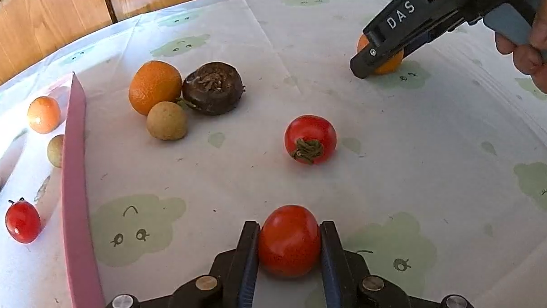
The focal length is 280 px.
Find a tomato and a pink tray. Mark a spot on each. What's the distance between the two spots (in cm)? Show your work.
Tomato: at (288, 240), depth ≈ 10.0 cm
Pink tray: at (75, 158), depth ≈ 14.3 cm
Offset in the image plane ≈ 14.2 cm
Depth offset = 14.3 - 10.0 = 4.3 cm
Total distance = sqrt(offset in the image plane^2 + depth offset^2) = sqrt(14.2^2 + 4.3^2) = 14.8 cm
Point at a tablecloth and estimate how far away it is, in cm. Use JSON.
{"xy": [425, 131], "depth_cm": 16.9}
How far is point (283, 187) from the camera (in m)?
0.14
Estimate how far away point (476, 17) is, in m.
0.12
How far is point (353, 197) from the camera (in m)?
0.14
